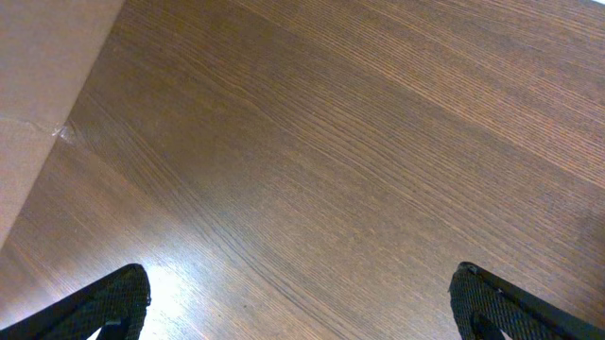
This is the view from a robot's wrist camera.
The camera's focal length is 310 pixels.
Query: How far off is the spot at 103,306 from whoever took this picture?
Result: ~7.4 cm.
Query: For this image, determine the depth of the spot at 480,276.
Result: ~8.2 cm.
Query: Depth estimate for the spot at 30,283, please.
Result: ~46.8 cm.
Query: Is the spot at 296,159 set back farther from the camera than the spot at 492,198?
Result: Yes.
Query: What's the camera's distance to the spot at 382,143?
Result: ~33.4 cm.
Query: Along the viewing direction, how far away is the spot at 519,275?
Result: ~29.0 cm.
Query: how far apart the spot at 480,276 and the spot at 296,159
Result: ~28.7 cm.
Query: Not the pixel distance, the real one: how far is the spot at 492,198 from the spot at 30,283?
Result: ~64.6 cm.
